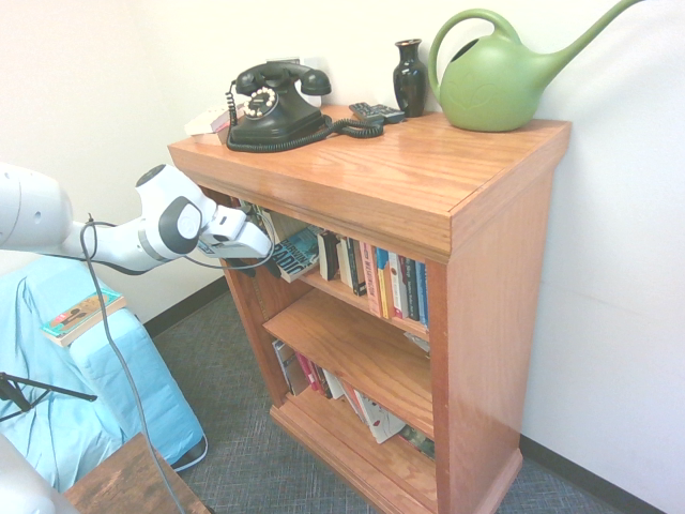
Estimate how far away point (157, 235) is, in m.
0.709
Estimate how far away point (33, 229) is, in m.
0.527
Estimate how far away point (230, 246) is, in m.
0.885
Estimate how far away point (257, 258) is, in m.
0.906
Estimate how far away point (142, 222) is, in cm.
72.7
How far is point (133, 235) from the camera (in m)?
0.733
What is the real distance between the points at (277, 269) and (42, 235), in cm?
48.5
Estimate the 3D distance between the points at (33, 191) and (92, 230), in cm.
20.0
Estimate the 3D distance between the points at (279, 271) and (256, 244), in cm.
13.9
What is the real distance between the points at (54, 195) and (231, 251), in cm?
38.6
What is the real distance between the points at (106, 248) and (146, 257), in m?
0.067
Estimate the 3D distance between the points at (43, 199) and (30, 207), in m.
0.019
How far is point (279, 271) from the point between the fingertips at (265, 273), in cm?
4.9
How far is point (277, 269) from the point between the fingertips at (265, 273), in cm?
5.3
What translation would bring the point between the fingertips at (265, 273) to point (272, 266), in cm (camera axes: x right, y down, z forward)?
2.5, -1.9, -5.8
